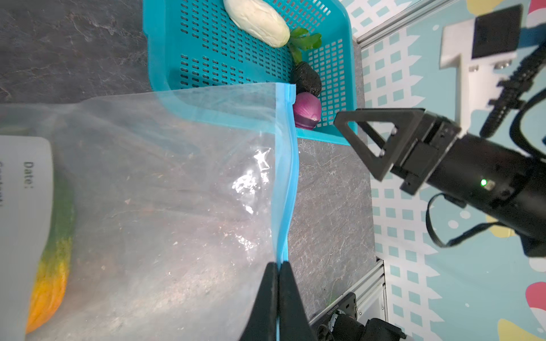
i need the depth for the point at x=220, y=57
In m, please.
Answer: 0.310 metres
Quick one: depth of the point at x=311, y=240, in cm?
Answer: 42.7 centimetres
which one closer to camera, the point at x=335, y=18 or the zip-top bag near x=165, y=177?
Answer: the zip-top bag near x=165, y=177
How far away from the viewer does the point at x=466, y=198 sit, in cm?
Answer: 17.3 centimetres
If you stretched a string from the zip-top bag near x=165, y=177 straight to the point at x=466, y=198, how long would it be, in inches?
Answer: 12.9 inches
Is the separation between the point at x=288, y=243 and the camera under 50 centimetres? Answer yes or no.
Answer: yes
